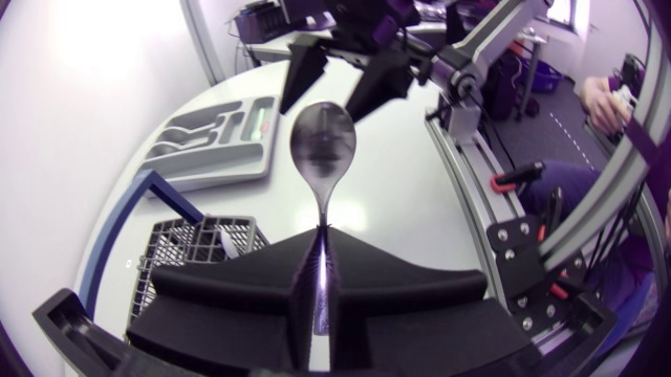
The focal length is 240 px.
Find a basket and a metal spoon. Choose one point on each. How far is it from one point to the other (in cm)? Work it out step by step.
Basket: at (182, 244), depth: about 20.6 cm
Metal spoon: at (322, 132), depth: about 9.8 cm
Gap across the image: about 17.3 cm
Depth gap = 20.6 - 9.8 = 10.8 cm
Distance = sqrt(gap across the image^2 + depth gap^2) = sqrt(17.3^2 + 10.8^2) = 20.4 cm
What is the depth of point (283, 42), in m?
1.109
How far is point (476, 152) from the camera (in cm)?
33.0
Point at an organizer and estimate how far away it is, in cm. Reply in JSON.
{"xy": [211, 151], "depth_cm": 45.1}
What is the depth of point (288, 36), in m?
1.189
